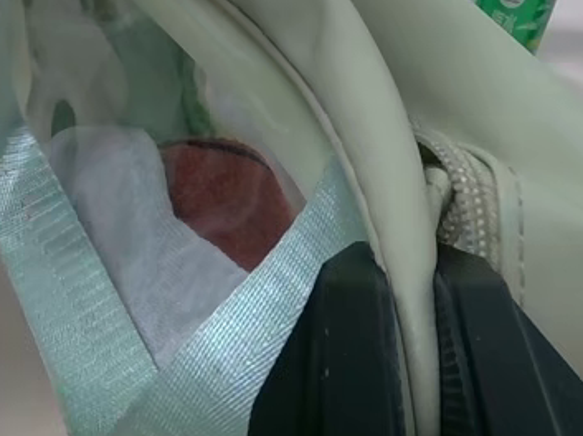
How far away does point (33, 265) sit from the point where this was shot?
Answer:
178 millimetres
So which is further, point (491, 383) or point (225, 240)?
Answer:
point (225, 240)
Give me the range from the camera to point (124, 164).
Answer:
205 millimetres
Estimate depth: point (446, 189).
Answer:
94 millimetres
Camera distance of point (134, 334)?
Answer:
164 millimetres
